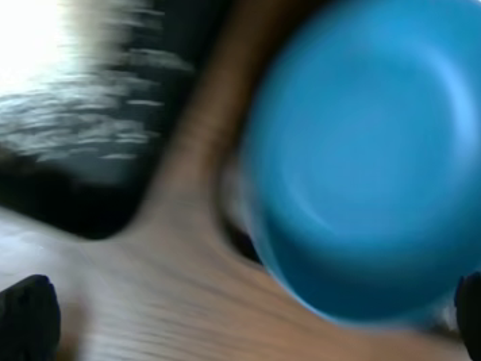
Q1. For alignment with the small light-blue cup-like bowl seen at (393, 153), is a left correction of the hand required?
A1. no

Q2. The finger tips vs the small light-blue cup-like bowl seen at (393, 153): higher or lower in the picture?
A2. lower

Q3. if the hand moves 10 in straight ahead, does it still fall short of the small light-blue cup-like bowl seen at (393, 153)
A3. no

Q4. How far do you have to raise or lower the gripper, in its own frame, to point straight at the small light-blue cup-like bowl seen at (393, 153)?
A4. 2.7 in down

